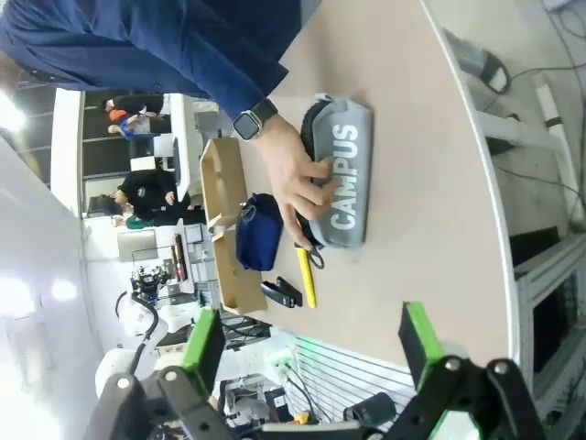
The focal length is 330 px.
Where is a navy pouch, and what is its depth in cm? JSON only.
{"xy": [258, 234], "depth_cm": 75.0}
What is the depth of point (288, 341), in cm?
114.0
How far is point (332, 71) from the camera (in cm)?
49.6
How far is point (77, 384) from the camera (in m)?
3.24
